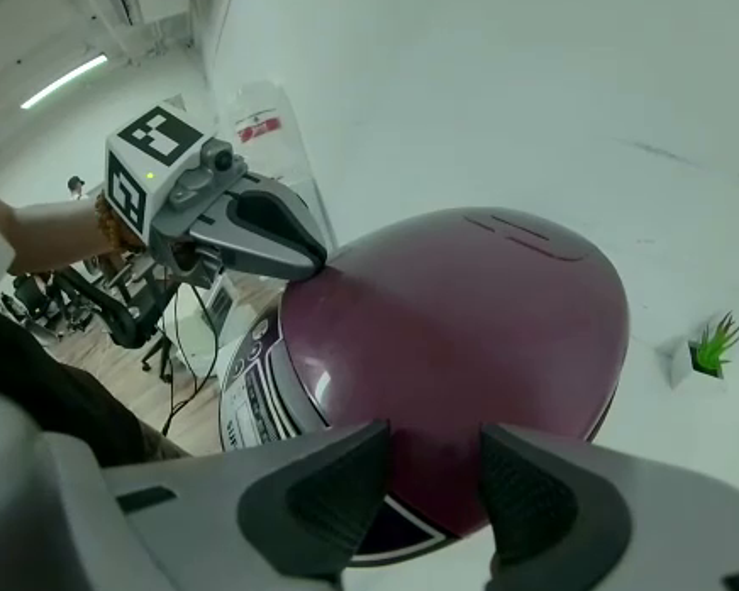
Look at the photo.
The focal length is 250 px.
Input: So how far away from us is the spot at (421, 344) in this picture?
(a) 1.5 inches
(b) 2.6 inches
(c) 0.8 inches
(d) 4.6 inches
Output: d
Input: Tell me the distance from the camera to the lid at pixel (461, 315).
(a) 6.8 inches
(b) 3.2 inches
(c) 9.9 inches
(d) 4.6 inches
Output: d
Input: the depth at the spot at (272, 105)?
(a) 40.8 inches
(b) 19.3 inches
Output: a
